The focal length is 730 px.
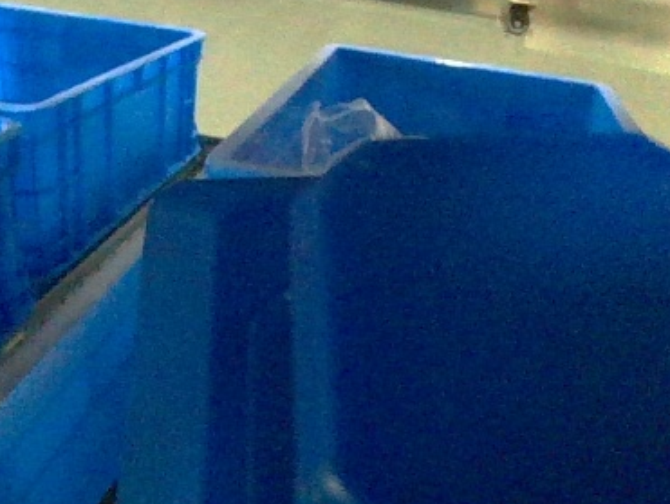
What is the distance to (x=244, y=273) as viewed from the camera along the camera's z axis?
0.10 meters

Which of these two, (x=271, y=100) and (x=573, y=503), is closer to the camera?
(x=573, y=503)

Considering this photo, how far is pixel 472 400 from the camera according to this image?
63mm

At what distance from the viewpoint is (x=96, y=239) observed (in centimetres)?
72.9

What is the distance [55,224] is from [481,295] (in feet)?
2.09

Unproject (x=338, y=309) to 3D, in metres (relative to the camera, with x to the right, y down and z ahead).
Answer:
(0.000, 0.005, 0.068)

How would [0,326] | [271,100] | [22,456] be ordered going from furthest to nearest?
[271,100], [0,326], [22,456]

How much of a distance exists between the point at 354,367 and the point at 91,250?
0.70 meters

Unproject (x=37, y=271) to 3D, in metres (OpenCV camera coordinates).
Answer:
(-0.261, 0.018, 0.635)

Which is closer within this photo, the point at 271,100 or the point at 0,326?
the point at 0,326

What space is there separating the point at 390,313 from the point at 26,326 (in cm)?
58.9

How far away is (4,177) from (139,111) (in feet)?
0.91

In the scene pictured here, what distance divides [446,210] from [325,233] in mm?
13

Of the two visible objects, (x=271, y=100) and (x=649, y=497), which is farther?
(x=271, y=100)

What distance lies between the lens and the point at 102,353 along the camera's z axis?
0.32 m

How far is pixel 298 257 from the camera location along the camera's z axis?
2.89 inches

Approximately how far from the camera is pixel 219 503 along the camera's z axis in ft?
0.27

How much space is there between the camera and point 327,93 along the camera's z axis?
0.86 m

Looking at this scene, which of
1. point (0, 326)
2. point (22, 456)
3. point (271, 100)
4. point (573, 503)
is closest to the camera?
point (573, 503)

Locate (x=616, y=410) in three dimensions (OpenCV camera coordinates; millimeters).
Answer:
(25, 14, 64)

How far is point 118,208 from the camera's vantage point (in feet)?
2.54

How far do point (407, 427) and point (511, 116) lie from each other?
0.89 meters

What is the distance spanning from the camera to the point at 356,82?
0.93 metres
